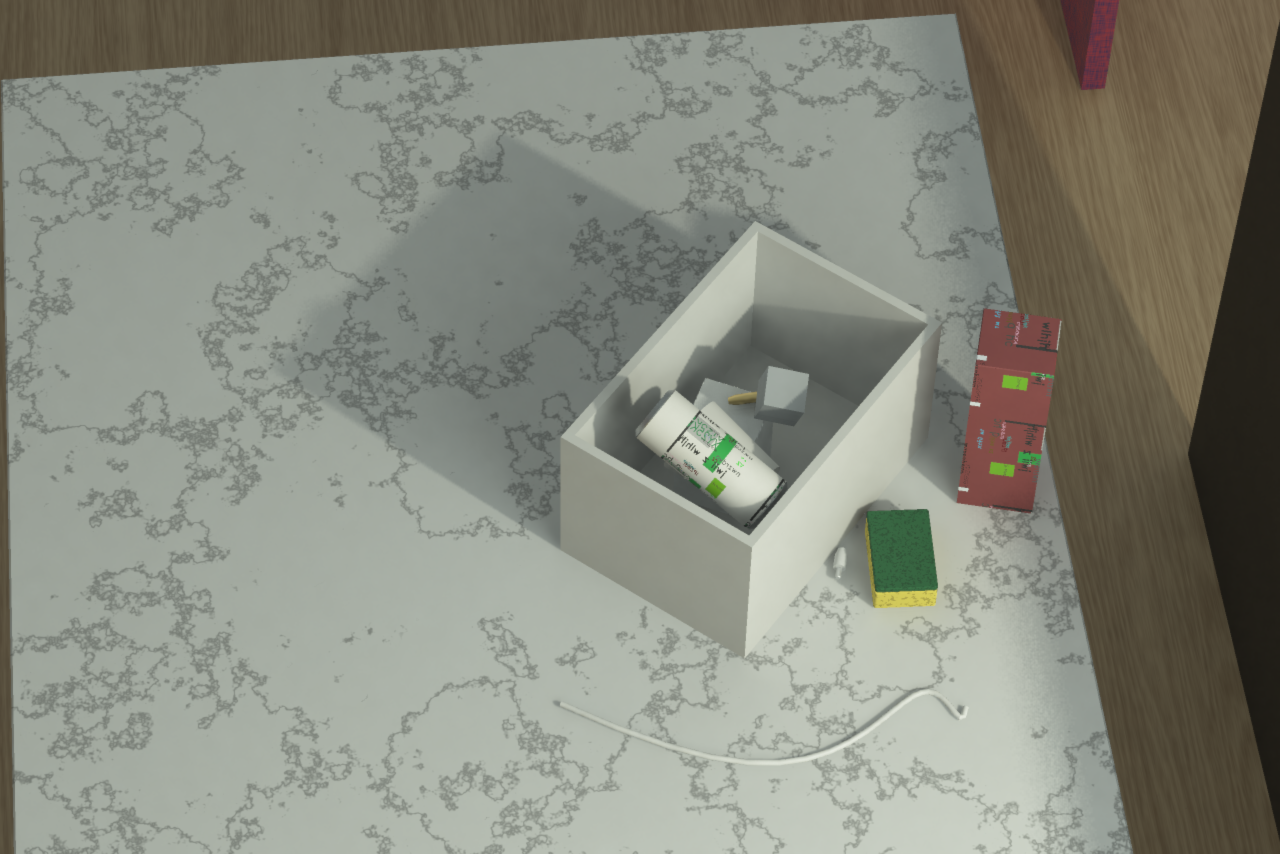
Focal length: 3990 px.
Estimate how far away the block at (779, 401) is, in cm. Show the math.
Real span ≈ 4.8 cm
Endpoints: (776, 422), (786, 369)
Span in the image = √((786 − 776)² + (422 − 369)²) = 54 px
Distance = focal length × real span / span in the image = 3990 × 4.8 / 54 = 354.7 cm
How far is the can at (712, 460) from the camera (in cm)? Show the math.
Real span ≈ 13.3 cm
Endpoints: (651, 410), (771, 508)
Span in the image = √((771 − 651)² + (508 − 410)²) = 155 px
Distance = focal length × real span / span in the image = 3990 × 13.3 / 155 = 342.4 cm
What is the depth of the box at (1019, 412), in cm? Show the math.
Real span ≈ 6.7 cm
Endpoints: (970, 405), (1047, 416)
Span in the image = √((1047 − 970)² + (416 − 405)²) = 78 px
Distance = focal length × real span / span in the image = 3990 × 6.7 / 78 = 342.7 cm
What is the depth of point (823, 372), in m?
3.68
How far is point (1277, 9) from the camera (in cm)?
508.5
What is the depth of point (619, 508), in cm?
347.2
